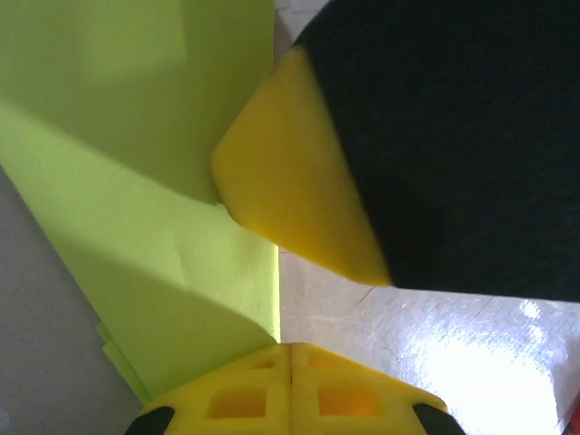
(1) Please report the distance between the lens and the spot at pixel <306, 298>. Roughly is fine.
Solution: Its depth is about 98 millimetres.
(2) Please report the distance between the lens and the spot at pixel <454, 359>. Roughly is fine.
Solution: Its depth is about 136 millimetres.
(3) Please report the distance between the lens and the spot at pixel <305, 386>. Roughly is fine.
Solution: Its depth is about 69 millimetres.
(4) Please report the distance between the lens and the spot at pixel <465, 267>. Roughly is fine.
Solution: Its depth is about 50 millimetres.
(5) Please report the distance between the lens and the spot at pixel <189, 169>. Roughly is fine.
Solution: Its depth is about 77 millimetres.
